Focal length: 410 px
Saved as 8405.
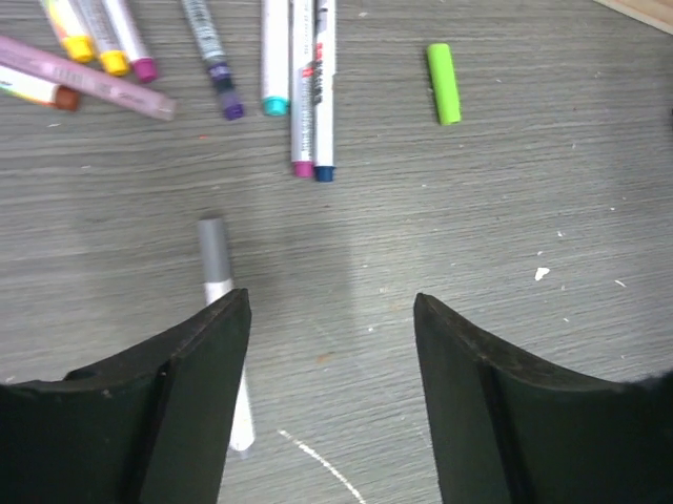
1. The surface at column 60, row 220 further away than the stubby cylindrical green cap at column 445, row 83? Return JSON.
{"estimate": false}
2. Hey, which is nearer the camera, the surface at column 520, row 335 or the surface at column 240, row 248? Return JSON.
{"estimate": "surface at column 240, row 248"}
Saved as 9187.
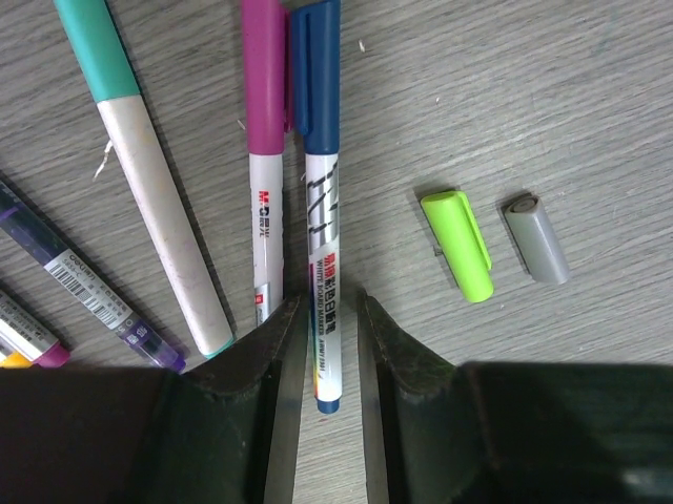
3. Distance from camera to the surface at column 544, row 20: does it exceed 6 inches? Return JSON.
{"estimate": false}
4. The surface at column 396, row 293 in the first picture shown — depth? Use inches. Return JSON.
{"estimate_in": 9.1}
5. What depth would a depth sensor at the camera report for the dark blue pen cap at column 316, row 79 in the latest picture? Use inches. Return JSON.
{"estimate_in": 4.3}
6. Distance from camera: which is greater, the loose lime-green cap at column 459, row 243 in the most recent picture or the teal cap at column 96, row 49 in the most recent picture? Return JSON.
{"estimate": "loose lime-green cap"}
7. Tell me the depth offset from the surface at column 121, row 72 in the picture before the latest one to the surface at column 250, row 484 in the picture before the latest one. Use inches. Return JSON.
{"estimate_in": 1.4}
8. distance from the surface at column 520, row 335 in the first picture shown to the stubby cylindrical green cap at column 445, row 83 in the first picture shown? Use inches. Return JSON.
{"estimate_in": 6.2}
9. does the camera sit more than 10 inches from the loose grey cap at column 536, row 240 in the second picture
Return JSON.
{"estimate": false}
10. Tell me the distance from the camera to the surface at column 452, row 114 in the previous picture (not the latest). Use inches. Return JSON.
{"estimate_in": 8.7}
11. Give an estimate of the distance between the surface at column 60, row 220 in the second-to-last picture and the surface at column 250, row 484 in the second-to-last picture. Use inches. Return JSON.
{"estimate_in": 6.5}
